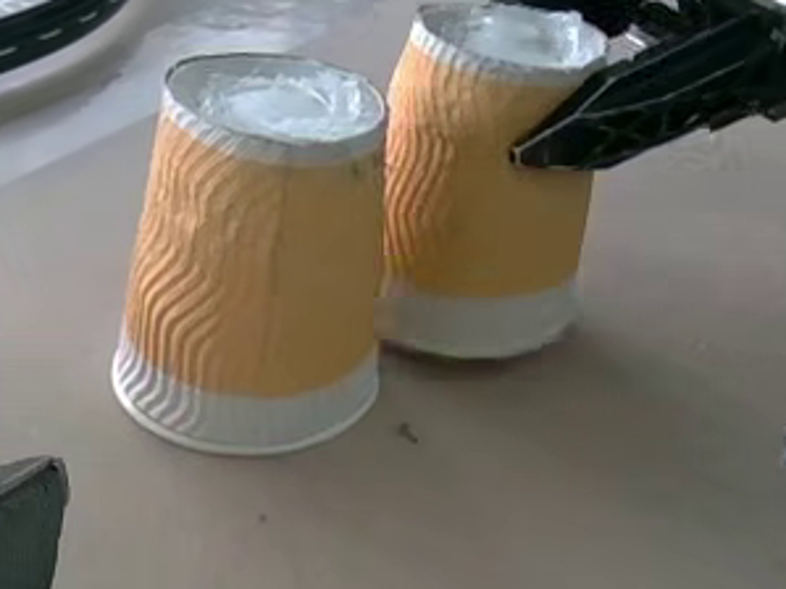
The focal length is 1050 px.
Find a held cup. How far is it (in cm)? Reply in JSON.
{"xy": [477, 188], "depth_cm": 28.2}
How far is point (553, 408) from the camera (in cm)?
29.8
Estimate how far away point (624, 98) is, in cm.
26.7
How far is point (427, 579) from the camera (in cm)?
24.0
